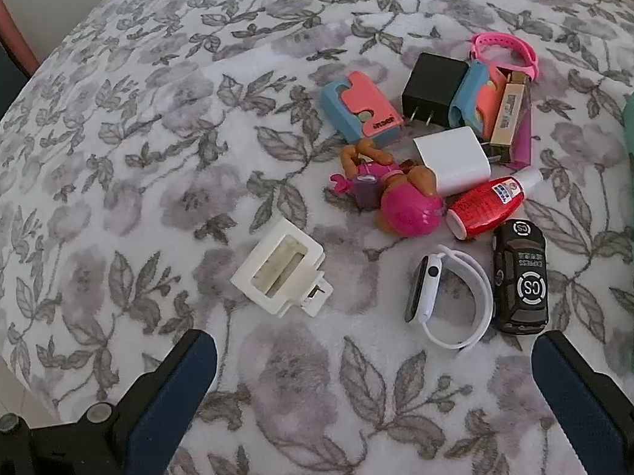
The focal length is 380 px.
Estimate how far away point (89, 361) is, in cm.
21.8
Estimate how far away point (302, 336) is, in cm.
22.2
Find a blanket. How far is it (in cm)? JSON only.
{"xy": [130, 112], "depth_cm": 33.3}
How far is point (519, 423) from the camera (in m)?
0.187
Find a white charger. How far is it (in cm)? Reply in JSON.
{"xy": [452, 161], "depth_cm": 23.9}
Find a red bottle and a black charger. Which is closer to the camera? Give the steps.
Red bottle: pixel (486, 207), depth ≈ 23.0 cm
Black charger: pixel (433, 94), depth ≈ 26.8 cm
Compare the depths: 23.0 < 26.8
Answer: red bottle
